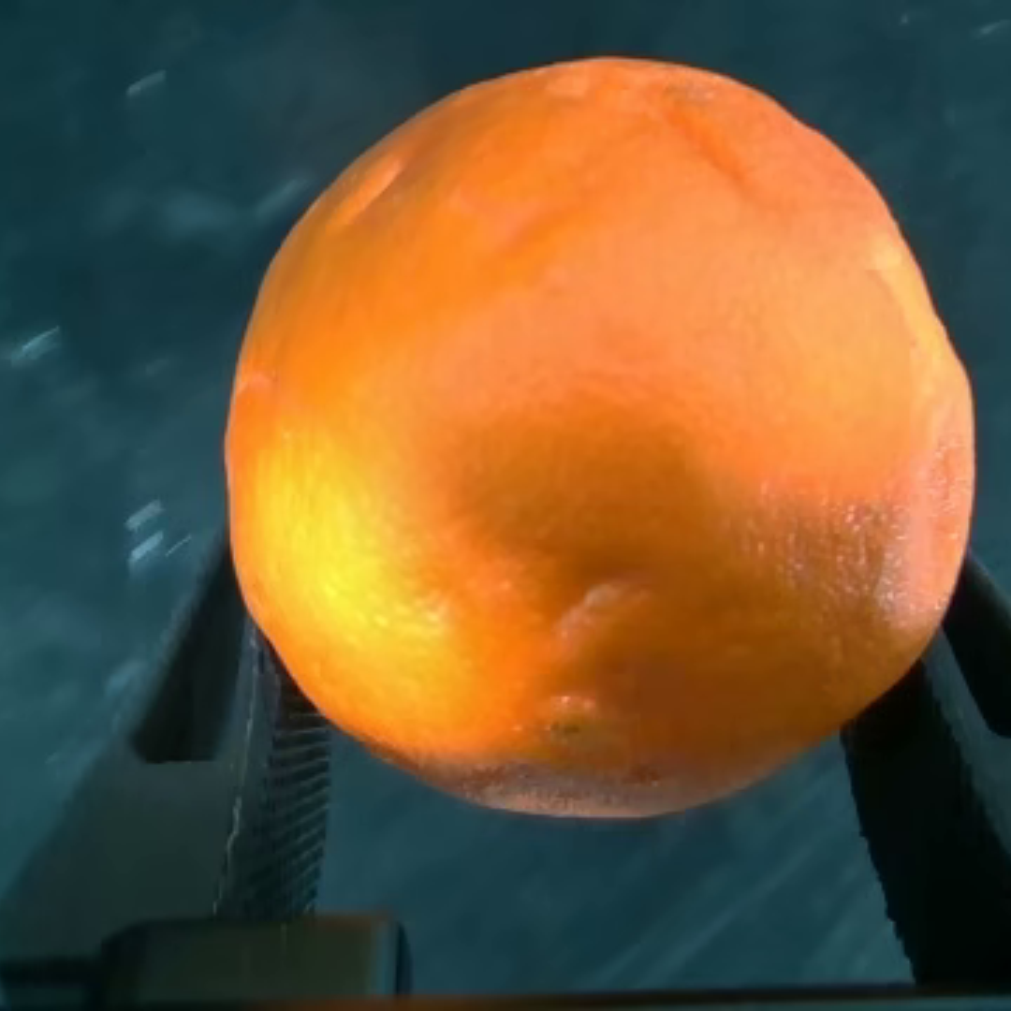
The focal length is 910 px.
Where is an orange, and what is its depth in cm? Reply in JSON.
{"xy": [602, 428], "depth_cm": 5.6}
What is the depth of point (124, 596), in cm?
14.9
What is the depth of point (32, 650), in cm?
14.5
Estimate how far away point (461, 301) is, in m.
0.058
